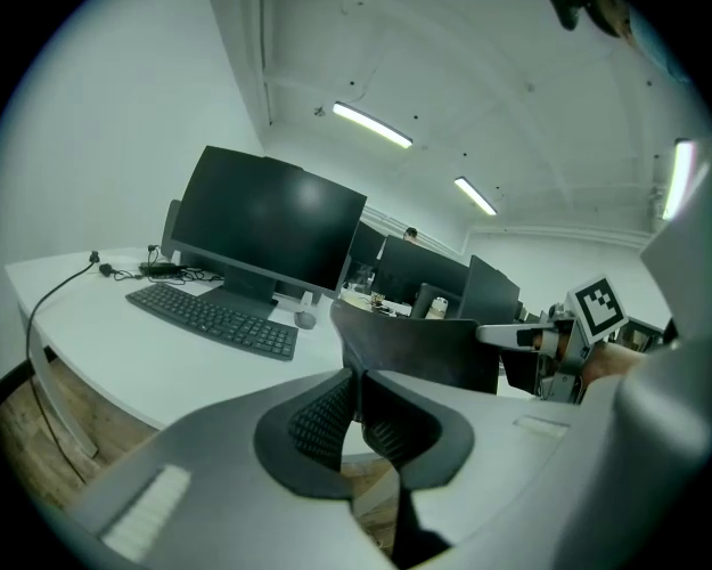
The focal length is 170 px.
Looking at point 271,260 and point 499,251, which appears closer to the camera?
point 271,260

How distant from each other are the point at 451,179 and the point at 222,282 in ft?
13.626

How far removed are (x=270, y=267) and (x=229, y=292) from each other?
18.8cm

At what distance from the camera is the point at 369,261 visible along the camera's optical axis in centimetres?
109.4

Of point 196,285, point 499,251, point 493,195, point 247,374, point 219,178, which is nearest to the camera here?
point 247,374

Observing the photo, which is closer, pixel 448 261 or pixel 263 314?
pixel 263 314

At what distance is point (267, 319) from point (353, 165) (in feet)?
11.928

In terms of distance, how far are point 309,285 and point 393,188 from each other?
3.619m

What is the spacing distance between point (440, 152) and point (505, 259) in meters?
2.642

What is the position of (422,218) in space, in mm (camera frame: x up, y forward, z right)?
(1507, 3595, 1490)

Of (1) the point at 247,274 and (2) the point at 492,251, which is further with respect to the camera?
(2) the point at 492,251

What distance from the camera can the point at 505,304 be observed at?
754 mm

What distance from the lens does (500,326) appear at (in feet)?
0.557

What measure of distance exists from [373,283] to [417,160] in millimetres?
3273

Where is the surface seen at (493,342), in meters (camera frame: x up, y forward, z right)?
(-0.070, 0.172, 0.169)

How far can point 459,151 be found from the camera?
2265mm

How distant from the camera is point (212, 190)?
1.205ft

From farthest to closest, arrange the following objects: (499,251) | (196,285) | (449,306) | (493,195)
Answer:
(499,251) → (493,195) → (449,306) → (196,285)

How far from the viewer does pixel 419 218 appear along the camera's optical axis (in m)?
3.578

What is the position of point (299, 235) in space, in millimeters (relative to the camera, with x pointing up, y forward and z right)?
(138, 454, -158)

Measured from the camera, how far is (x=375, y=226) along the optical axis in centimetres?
341.7

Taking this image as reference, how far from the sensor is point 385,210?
336.5cm

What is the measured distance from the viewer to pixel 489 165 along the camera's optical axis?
88.45 inches
